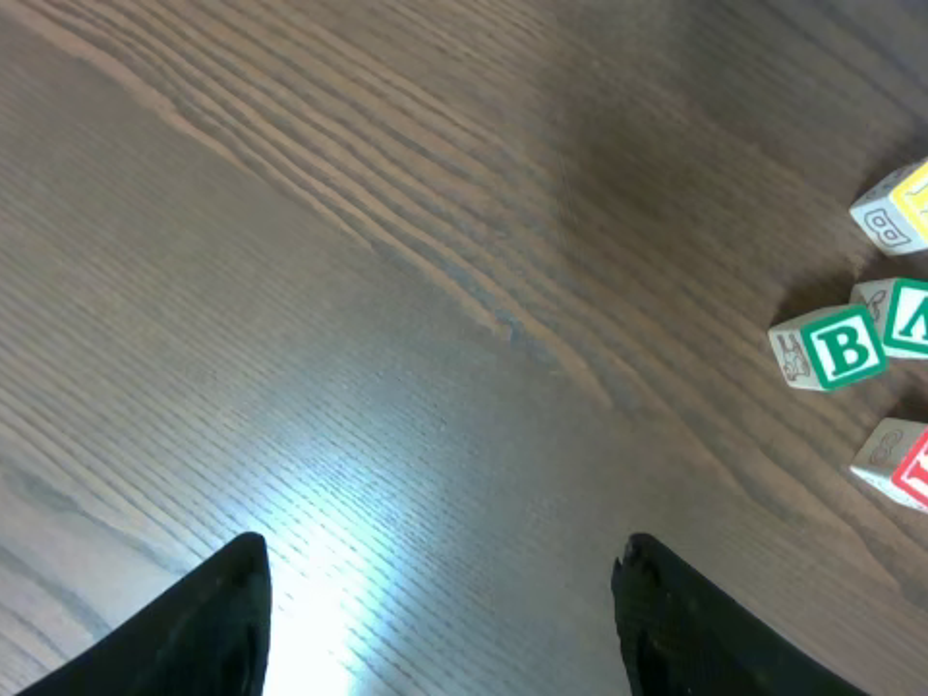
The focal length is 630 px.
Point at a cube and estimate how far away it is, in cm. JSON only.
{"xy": [917, 310], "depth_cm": 26.5}
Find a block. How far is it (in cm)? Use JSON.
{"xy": [917, 464], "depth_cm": 26.5}
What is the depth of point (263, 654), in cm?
9.3
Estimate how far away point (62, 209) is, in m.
0.320
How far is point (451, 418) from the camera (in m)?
0.307
